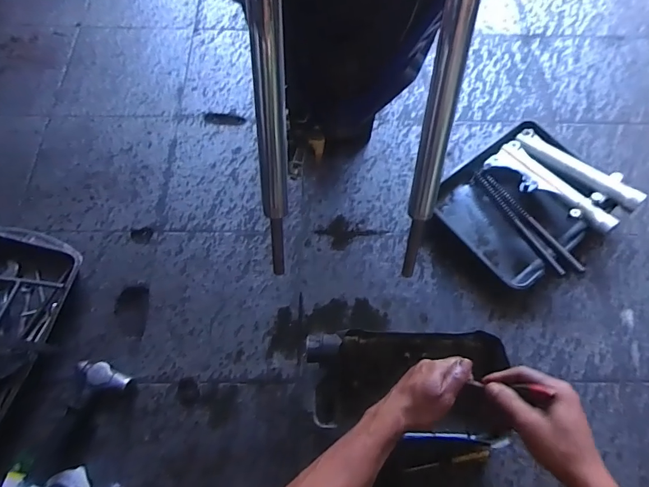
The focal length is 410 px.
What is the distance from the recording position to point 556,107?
3.250 ft

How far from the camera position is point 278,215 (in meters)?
0.401

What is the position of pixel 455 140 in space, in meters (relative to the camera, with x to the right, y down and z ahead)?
(0.303, -0.238, 0.940)

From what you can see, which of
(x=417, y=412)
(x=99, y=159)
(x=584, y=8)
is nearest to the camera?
(x=417, y=412)

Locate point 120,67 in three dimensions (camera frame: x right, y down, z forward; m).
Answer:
(-0.505, -0.436, 1.002)

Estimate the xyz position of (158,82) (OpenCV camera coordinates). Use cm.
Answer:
(-40.4, -39.2, 98.6)

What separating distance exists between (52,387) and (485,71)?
3.822ft

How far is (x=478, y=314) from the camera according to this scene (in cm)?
78.4

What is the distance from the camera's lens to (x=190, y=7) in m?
1.085

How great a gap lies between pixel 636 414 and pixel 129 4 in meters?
1.481

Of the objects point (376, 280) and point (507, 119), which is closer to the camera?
point (376, 280)

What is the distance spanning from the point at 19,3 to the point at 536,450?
1.504 m

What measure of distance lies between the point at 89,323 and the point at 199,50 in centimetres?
70.2

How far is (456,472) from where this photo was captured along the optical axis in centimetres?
66.2

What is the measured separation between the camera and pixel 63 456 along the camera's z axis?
652mm

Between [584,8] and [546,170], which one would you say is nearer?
[546,170]

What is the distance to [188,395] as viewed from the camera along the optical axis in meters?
0.709

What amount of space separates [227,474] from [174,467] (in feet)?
0.299

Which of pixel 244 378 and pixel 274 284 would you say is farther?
pixel 274 284

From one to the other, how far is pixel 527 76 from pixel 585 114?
170 millimetres

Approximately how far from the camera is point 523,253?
0.841 metres

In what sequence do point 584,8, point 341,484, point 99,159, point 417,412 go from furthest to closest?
1. point 584,8
2. point 99,159
3. point 417,412
4. point 341,484

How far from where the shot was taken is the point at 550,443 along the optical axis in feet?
1.326
